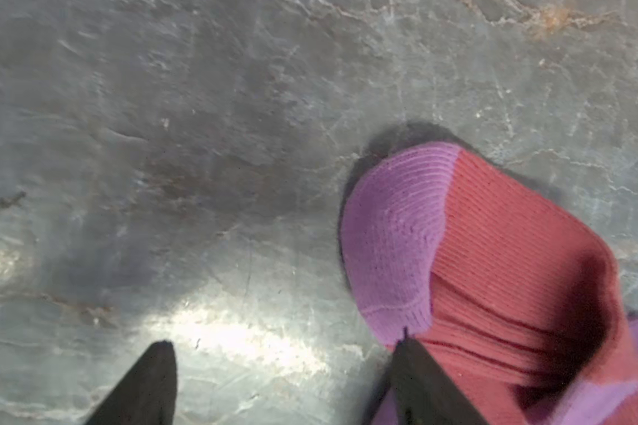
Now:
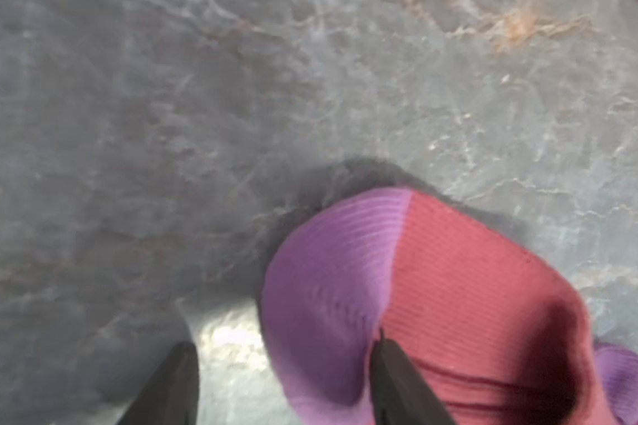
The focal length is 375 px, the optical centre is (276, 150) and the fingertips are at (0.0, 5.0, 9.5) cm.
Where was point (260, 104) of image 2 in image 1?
[344, 71]
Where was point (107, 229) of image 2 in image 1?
[234, 156]
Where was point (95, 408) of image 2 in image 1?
[217, 293]
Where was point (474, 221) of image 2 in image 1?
[513, 180]
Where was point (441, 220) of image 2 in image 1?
[485, 175]
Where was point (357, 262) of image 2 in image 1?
[414, 202]
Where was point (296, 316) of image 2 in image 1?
[366, 242]
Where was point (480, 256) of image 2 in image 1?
[519, 211]
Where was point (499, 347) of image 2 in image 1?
[535, 294]
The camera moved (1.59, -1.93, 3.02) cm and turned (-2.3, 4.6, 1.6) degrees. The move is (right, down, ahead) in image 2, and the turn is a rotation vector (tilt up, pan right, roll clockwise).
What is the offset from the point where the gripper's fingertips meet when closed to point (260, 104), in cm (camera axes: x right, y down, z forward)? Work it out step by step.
Match in image 1: (344, 71)
Lens distortion: small
With the camera's turn undone = (344, 71) rotated by (2.3, -4.6, -1.6) degrees = (311, 55)
Shift in x = 311 - 260 = 51 px
Pixels from centre = 311 - 276 = 35 px
Depth = (focal length * move right - pixels from centre * move ahead) / shift = (375 * 1.59 - 35 * 3.02) / 51 = (596.25 - 105.7) / 51 = 490.55 / 51 = 9.6 cm
Right of the camera = (x - centre x) * depth / focal length = (260 - 276) * 9.6 / 375 = -0.4 cm
Down from the camera = (y - centre y) * depth / focal length = (104 - 150) * 9.6 / 375 = -1.2 cm
From the fingertips = (right, down, depth) - fingertips = (-0.4, -1.2, 9.6) - (0.0, 5.0, 9.5) = (-0.4, -6.2, 0.1) cm
Between the fingers? no
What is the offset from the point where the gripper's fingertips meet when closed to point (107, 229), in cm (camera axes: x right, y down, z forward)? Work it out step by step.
Match in image 1: (234, 156)
Lens distortion: small
With the camera's turn undone = (234, 156) rotated by (2.3, -4.6, -1.6) degrees = (203, 143)
Shift in x = 203 - 107 = 96 px
Pixels from centre = 203 - 276 = -73 px
Depth = (focal length * move right - pixels from centre * move ahead) / shift = (375 * 1.59 - (-73) * 3.02) / 96 = (596.25 - (-220.46)) / 96 = 816.71 / 96 = 8.5 cm
Right of the camera = (x - centre x) * depth / focal length = (107 - 276) * 8.5 / 375 = -3.8 cm
Down from the camera = (y - centre y) * depth / focal length = (229 - 150) * 8.5 / 375 = 1.8 cm
From the fingertips = (right, down, depth) - fingertips = (-3.8, 1.8, 8.5) - (0.0, 5.0, 9.5) = (-3.8, -3.2, -1.0) cm
Between the fingers? no
